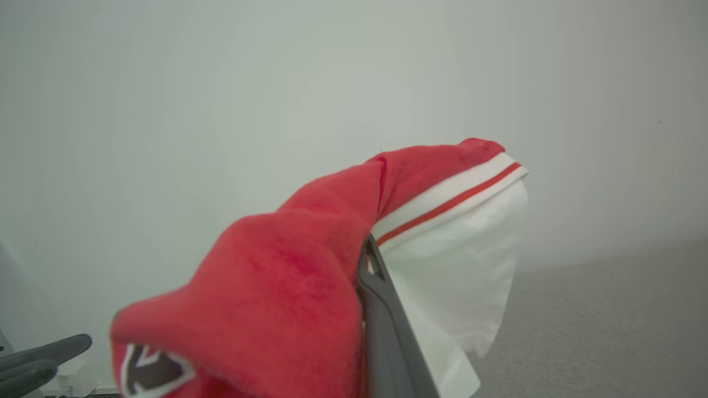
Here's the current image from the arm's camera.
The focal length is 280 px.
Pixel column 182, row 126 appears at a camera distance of 584 mm.
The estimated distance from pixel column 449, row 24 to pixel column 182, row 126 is 564 mm.
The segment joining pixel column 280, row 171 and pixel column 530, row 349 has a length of 521 mm.
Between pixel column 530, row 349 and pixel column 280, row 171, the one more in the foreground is pixel column 530, row 349.
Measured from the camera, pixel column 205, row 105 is 572 mm away.
